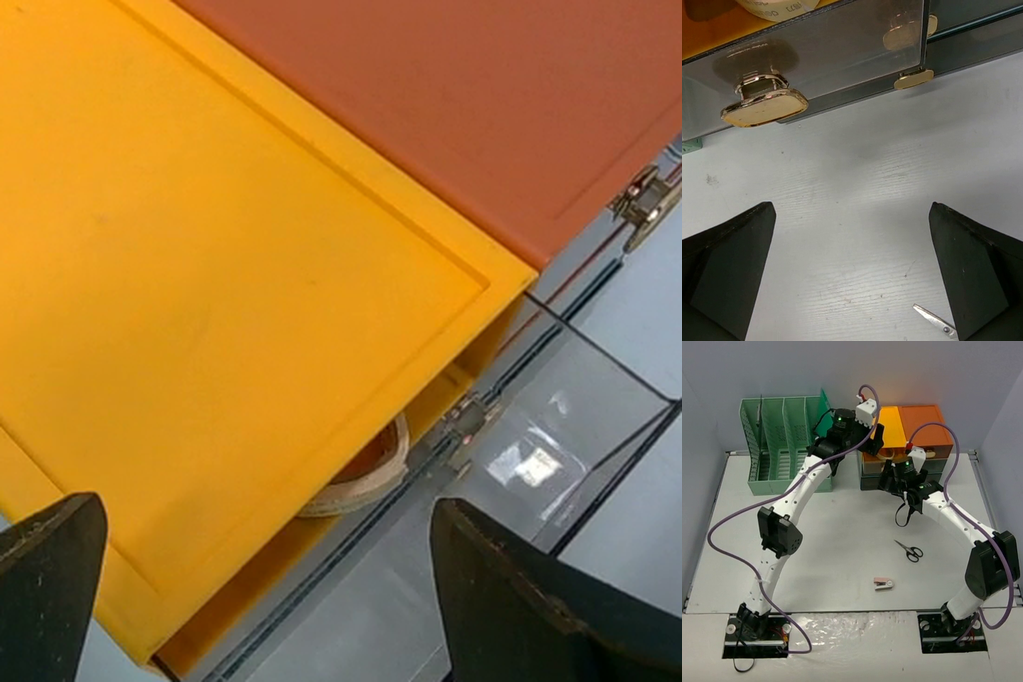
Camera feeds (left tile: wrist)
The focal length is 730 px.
fingertips to the tape roll at column 366, row 479 (cm) ... 10
